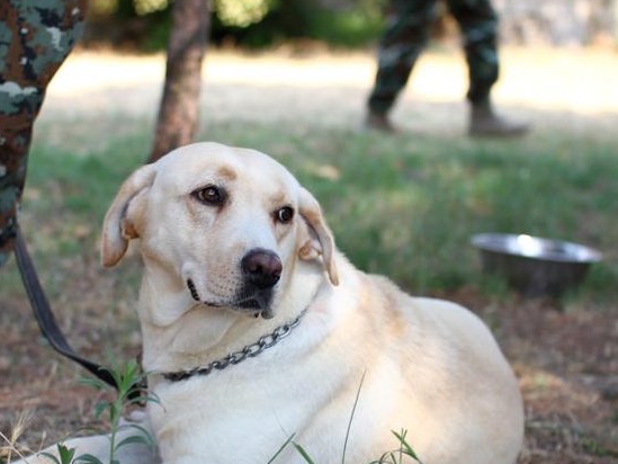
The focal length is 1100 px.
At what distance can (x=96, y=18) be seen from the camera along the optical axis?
1593cm

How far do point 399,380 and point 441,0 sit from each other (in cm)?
652

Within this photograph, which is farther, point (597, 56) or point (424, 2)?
point (597, 56)

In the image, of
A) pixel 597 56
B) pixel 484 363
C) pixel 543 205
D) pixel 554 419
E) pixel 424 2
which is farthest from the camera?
pixel 597 56

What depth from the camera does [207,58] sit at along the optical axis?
1447cm

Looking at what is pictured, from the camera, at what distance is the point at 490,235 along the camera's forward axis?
540 centimetres

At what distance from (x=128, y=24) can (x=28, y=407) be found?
13.4 m

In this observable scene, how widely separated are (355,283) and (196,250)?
50cm

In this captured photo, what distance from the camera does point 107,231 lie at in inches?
104

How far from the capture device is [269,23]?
54.0 ft

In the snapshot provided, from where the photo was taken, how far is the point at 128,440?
217cm

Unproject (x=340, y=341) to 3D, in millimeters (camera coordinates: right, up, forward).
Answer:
(77, -268, 2689)

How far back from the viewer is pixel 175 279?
8.58 ft

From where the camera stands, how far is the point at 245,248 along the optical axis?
2443mm

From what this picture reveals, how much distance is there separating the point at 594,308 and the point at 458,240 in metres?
0.85

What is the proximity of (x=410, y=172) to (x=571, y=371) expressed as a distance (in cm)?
287

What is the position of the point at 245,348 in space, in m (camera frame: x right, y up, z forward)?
(-0.15, -0.28, 2.60)

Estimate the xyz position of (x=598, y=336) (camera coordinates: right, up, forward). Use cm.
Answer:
(119, -43, 461)

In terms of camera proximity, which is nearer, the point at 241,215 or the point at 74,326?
the point at 241,215

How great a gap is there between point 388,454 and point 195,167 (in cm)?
81

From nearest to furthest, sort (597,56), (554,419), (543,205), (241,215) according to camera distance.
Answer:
(241,215), (554,419), (543,205), (597,56)

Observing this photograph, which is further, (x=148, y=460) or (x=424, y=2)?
(x=424, y=2)

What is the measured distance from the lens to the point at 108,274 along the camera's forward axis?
4.73 metres
